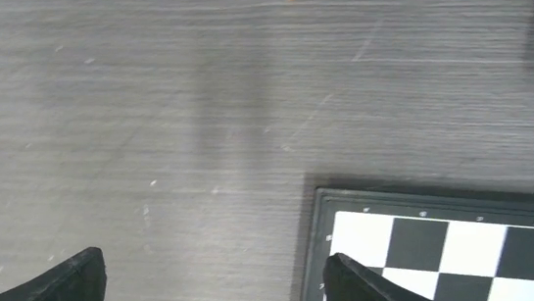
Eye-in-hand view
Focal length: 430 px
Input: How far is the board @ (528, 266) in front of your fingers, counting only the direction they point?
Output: 62 millimetres
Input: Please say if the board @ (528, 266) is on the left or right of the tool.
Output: right
